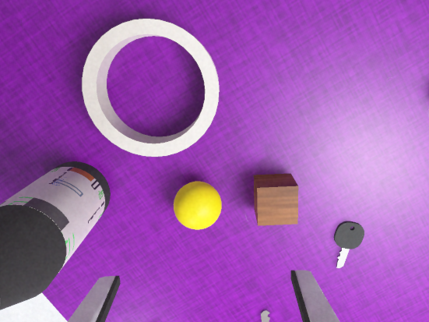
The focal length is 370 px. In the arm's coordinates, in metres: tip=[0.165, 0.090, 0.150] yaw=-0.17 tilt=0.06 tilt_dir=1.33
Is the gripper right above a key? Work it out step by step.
Key: at (347, 239)
Spot straight below the gripper: (212, 174)
Offset right in the image ≈ 0.114 m
Offset up in the image ≈ -0.063 m
Image right, in the arm's axes = (cos(yaw), sin(yaw)) = (cos(-0.17), sin(-0.17)) = (0.986, -0.169)
Image up, in the arm's axes = (-sin(yaw), cos(yaw)) = (0.169, 0.986)
Move = offset right * image right + offset up * image up = 0.114 * (0.986, -0.169) + (-0.063) * (0.169, 0.986) = (0.102, -0.081) m
New position = tip + move = (0.165, 0.090) + (0.102, -0.081) = (0.267, 0.009) m
Distance to move = sqrt(0.102^2 + (-0.081)^2) = 0.130 m
Lined up (within 0.02 m)? 0.130 >= 0.02, so no
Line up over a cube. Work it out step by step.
Cube: at (276, 199)
Spot straight below the gripper: (212, 174)
Offset right in the image ≈ 0.048 m
Offset up in the image ≈ -0.012 m
Image right, in the arm's axes = (cos(yaw), sin(yaw)) = (cos(-0.17), sin(-0.17)) = (0.986, -0.169)
Image up, in the arm's axes = (-sin(yaw), cos(yaw)) = (0.169, 0.986)
Move = offset right * image right + offset up * image up = 0.048 * (0.986, -0.169) + (-0.012) * (0.169, 0.986) = (0.045, -0.020) m
New position = tip + move = (0.165, 0.090) + (0.045, -0.020) = (0.210, 0.070) m
Distance to move = sqrt(0.045^2 + (-0.020)^2) = 0.049 m
Lined up to begin with (within 0.02 m)? 0.049 >= 0.02, so no
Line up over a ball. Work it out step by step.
Ball: at (197, 205)
Spot straight below the gripper: (212, 174)
Offset right in the image ≈ -0.011 m
Offset up in the image ≈ -0.012 m
Image right, in the arm's axes = (cos(yaw), sin(yaw)) = (cos(-0.17), sin(-0.17)) = (0.986, -0.169)
Image up, in the arm's axes = (-sin(yaw), cos(yaw)) = (0.169, 0.986)
Move = offset right * image right + offset up * image up = -0.011 * (0.986, -0.169) + (-0.012) * (0.169, 0.986) = (-0.013, -0.010) m
New position = tip + move = (0.165, 0.090) + (-0.013, -0.010) = (0.152, 0.080) m
Distance to move = sqrt((-0.013)^2 + (-0.010)^2) = 0.016 m
Lined up to begin with (within 0.02 m)? 0.016 < 0.02, so yes
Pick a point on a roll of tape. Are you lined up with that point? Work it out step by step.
Roll of tape: at (103, 103)
Spot straight below the gripper: (212, 174)
Offset right in the image ≈ -0.077 m
Offset up in the image ≈ 0.061 m
Image right, in the arm's axes = (cos(yaw), sin(yaw)) = (cos(-0.17), sin(-0.17)) = (0.986, -0.169)
Image up, in the arm's axes = (-sin(yaw), cos(yaw)) = (0.169, 0.986)
Move = offset right * image right + offset up * image up = -0.077 * (0.986, -0.169) + 0.061 * (0.169, 0.986) = (-0.066, 0.073) m
New position = tip + move = (0.165, 0.090) + (-0.066, 0.073) = (0.099, 0.163) m
Distance to move = sqrt((-0.066)^2 + 0.073^2) = 0.098 m
Lined up (within 0.02 m)? 0.098 >= 0.02, so no
